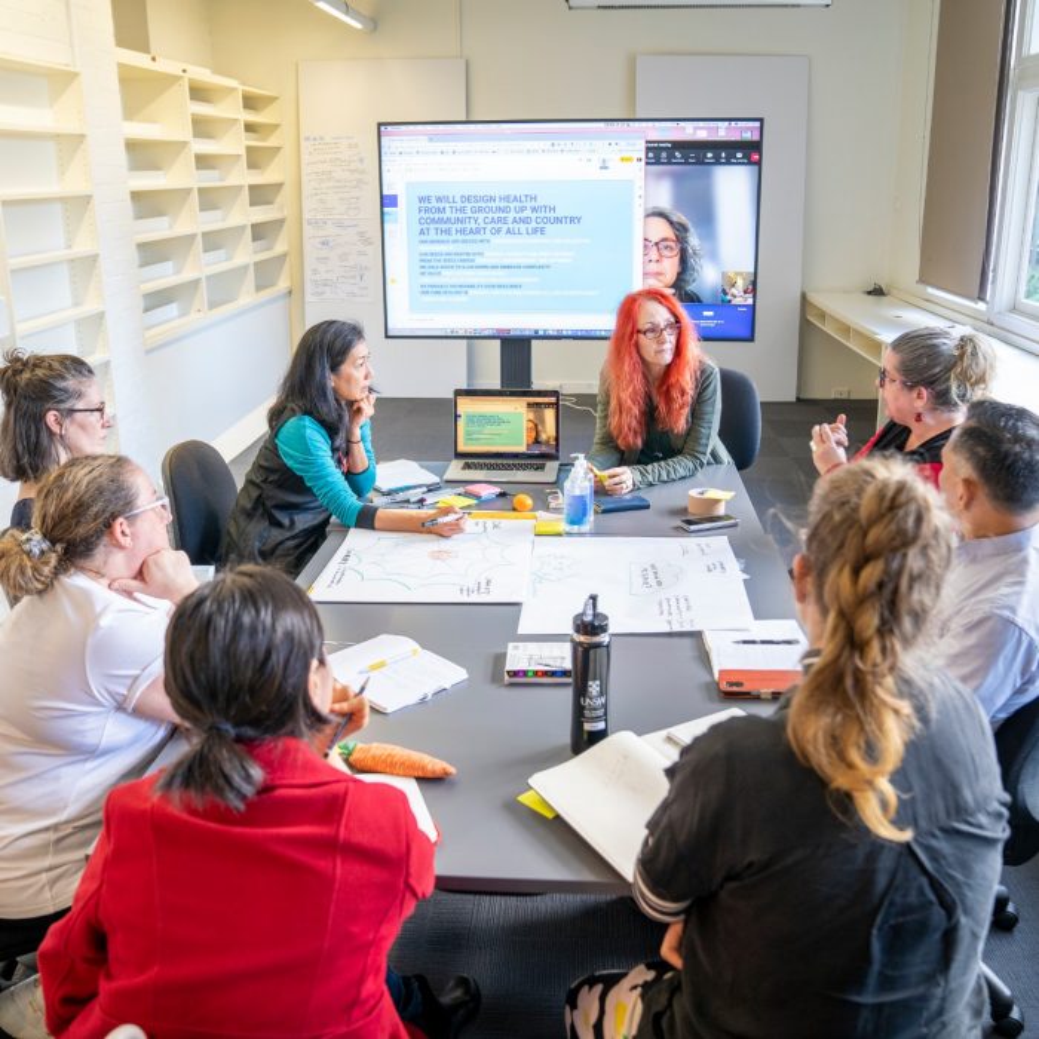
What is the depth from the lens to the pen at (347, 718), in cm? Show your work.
Opposite edges: (368, 675), (330, 754)
Real size across the line of sight ≈ 11.6 cm
Size in pixels = √((368 − 330)² + (754 − 675)²) = 88 px
Focal length ≈ 1040 px
Depth = focal length × real size / size in pixels = 1040 × 11.6 / 88 = 137.1 cm
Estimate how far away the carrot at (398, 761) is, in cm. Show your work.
Opposite edges: (341, 754), (454, 767)
Real size across the line of sight ≈ 16.6 cm
Size in pixels = √((454 − 341)² + (767 − 754)²) = 114 px
Depth = focal length × real size / size in pixels = 1040 × 16.6 / 114 = 151.4 cm
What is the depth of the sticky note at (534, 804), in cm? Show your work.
Opposite edges: (522, 792), (553, 819)
Real size across the line of sight ≈ 5.9 cm
Size in pixels = √((553 − 522)² + (819 − 792)²) = 41 px
Depth = focal length × real size / size in pixels = 1040 × 5.9 / 41 = 149.7 cm
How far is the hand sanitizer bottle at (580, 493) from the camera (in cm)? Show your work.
Opposite edges: (578, 453), (578, 533)
Real size across the line of sight ≈ 19.8 cm
Size in pixels = 533 − 453 = 80 px
Depth = focal length × real size / size in pixels = 1040 × 19.8 / 80 = 257.4 cm
